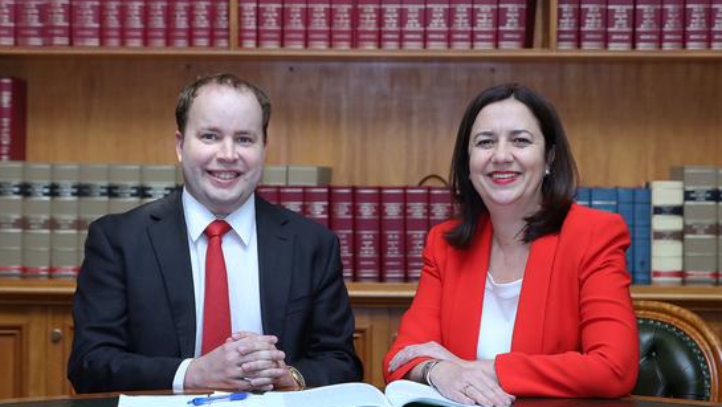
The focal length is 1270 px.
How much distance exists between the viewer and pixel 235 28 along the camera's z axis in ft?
12.4

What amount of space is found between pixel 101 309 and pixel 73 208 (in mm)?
1402

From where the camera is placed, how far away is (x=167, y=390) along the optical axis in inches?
91.6

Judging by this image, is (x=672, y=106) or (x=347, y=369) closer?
(x=347, y=369)

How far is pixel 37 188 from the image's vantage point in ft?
12.7

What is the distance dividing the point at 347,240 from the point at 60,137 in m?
1.07

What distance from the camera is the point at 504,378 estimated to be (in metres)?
2.23

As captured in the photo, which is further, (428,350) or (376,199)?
(376,199)

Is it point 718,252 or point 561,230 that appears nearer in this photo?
point 561,230

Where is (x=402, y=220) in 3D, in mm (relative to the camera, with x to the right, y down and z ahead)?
(125, 52, 3849)

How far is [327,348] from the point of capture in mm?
2629

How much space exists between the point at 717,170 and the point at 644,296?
0.46 metres

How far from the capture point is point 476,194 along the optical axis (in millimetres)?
2750

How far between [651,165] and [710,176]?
0.36 m

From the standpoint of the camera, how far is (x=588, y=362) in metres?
2.25

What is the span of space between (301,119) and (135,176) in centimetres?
61

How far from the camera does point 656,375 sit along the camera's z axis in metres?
2.45

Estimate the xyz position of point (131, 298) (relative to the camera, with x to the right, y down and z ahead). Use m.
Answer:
(-0.46, 0.19, 2.56)

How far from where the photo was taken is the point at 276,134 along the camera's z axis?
4169 millimetres

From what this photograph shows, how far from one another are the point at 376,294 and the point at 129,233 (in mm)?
1241

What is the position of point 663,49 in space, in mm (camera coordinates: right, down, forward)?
(897, -456, 3753)
